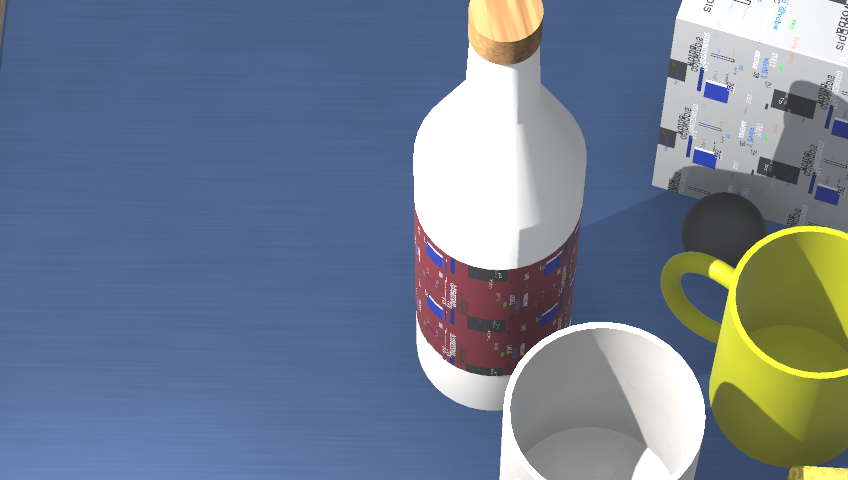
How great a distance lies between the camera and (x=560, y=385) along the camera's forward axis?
4.045ft

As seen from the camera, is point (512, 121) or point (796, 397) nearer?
point (512, 121)

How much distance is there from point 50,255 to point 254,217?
106mm

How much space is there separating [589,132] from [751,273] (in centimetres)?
16.3

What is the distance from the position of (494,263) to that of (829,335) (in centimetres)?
23.0

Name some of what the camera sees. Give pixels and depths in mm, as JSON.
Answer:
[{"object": "mug", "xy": [791, 329], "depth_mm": 1308}]

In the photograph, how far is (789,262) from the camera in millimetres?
1249

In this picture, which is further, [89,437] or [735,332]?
[89,437]

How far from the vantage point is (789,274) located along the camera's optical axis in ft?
4.135

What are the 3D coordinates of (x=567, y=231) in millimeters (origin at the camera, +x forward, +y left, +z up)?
(1160, -64, 4)

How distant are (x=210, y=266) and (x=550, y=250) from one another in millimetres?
238

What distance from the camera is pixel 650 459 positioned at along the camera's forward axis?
1275mm

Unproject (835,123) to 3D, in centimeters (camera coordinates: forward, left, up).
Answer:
(124.3, -19.6, 5.5)

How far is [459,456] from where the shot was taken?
1.281 m

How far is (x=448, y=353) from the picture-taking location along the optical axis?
1252 millimetres

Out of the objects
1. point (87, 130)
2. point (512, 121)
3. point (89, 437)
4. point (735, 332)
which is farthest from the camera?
point (87, 130)

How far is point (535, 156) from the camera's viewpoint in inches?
43.65

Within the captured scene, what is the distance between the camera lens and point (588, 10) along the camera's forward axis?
1403mm
